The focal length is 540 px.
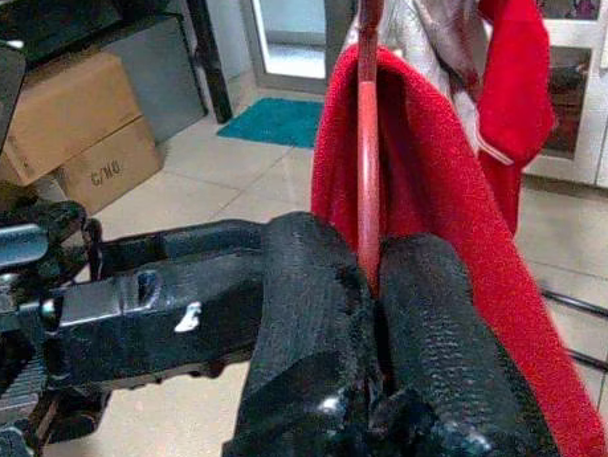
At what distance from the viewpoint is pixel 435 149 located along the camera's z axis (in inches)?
4.57

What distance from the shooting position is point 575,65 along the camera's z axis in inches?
45.25

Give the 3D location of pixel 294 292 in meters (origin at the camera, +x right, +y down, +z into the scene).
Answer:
(-0.001, 0.009, 0.071)

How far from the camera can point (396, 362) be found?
2.59 inches

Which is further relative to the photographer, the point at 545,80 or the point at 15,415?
the point at 545,80

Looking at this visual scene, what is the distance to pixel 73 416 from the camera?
0.129 m

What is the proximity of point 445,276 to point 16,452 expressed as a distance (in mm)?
96

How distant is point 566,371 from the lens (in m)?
0.120

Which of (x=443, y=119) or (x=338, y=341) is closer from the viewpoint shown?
(x=338, y=341)

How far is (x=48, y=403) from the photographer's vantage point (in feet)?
0.395

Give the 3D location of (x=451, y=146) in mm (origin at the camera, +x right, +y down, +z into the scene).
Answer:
(32, -18, 115)

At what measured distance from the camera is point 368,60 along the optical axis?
0.321 ft

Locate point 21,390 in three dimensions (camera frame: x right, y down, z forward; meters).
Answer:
(-0.061, 0.035, 0.118)

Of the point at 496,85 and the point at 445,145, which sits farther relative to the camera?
the point at 496,85

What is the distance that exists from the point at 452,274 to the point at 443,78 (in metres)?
0.772

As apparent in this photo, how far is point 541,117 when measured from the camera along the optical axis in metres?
0.705

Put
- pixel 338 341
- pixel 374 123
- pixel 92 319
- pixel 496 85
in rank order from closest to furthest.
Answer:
pixel 338 341, pixel 374 123, pixel 92 319, pixel 496 85

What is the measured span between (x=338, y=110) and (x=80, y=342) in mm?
75

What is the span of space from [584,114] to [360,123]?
4.175 feet

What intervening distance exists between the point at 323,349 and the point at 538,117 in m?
0.730

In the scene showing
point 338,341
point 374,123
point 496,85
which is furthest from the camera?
point 496,85

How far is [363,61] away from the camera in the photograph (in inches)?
3.86

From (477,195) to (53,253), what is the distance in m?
0.104
